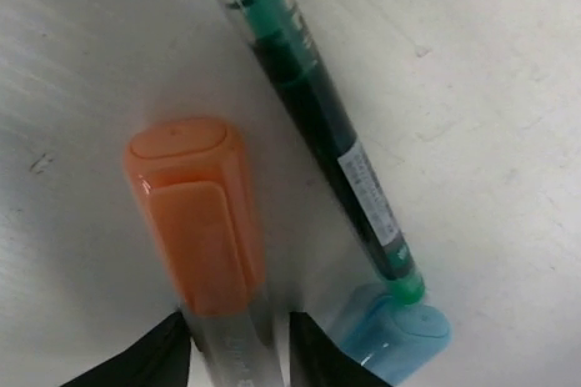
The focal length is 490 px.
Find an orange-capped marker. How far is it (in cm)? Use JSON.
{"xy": [188, 174], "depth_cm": 9.2}
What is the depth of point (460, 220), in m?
0.12
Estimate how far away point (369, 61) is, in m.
0.09
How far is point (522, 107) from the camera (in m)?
0.10
